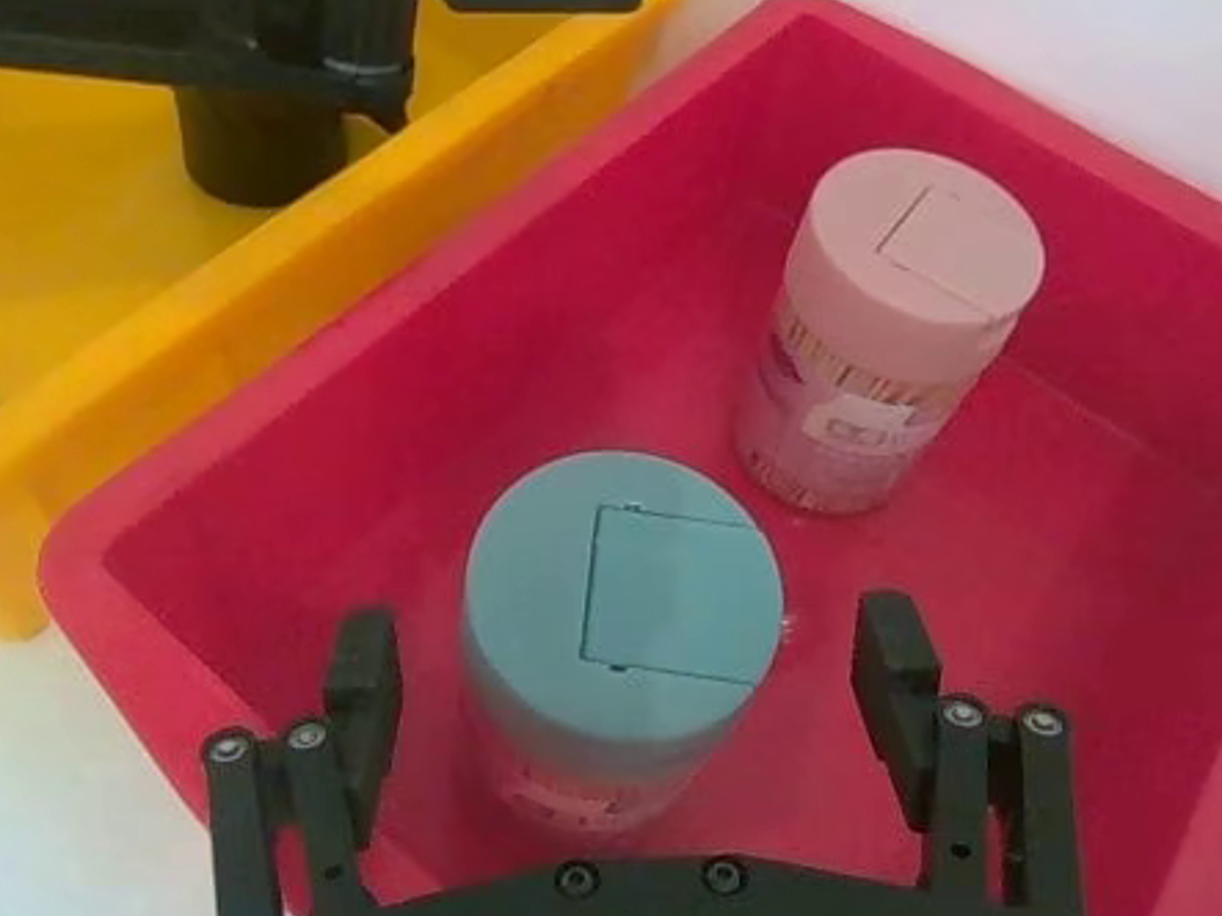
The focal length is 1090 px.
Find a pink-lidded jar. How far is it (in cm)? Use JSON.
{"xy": [914, 274], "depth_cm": 21.7}
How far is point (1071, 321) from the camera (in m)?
0.293
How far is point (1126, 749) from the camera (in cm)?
23.1
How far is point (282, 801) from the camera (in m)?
0.143
